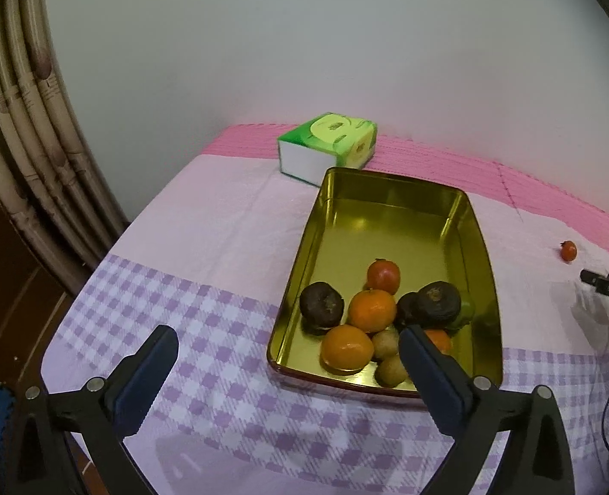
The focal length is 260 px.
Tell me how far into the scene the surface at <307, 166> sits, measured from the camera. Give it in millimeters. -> 346
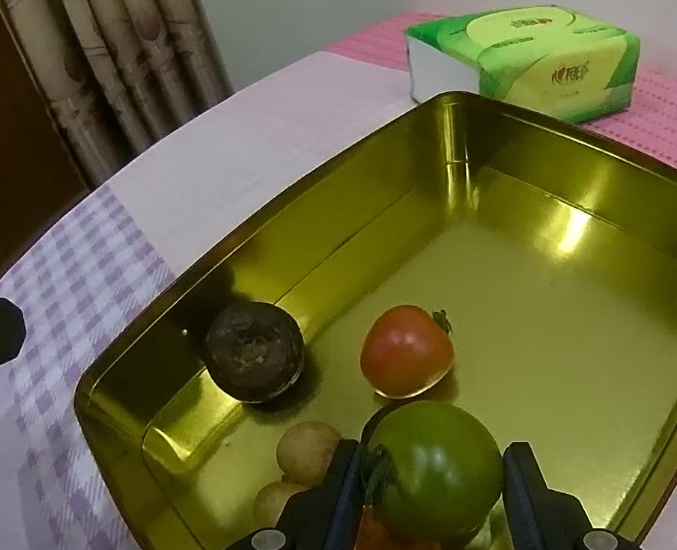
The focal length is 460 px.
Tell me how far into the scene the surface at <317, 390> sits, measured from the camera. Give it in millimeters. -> 185
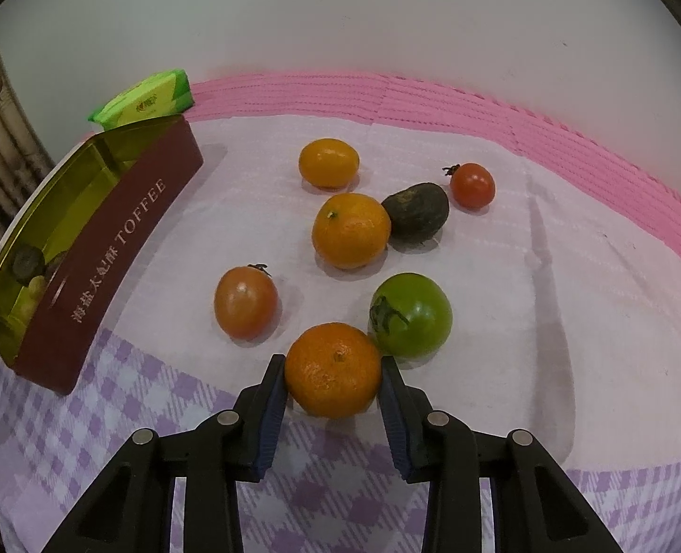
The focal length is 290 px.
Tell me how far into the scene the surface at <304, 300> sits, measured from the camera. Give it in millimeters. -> 150
